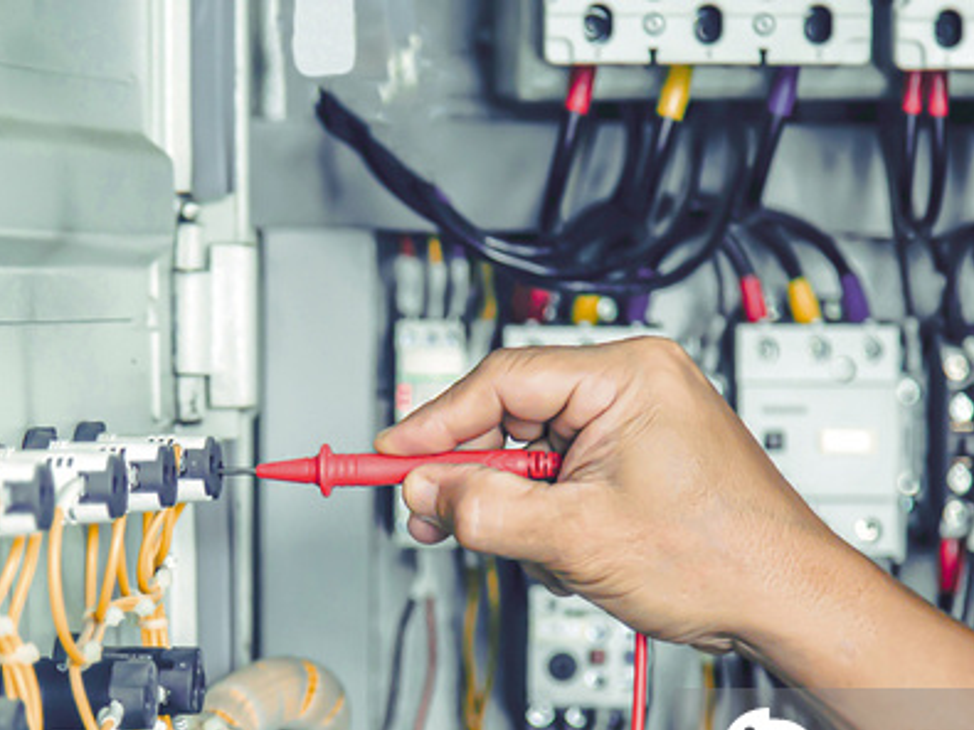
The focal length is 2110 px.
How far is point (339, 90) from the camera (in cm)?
86.5
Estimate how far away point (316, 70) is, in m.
0.86
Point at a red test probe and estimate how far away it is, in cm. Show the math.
Location: (398, 467)
Endpoints: (225, 474), (558, 459)
Span in pixels = sqrt((558 - 225)^2 + (474 - 459)^2) = 333 px
True span ≈ 10.5 cm
Depth = focal length * true span / span in pixels = 2110 * 10.5 / 333 = 66.5 cm
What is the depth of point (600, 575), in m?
0.66
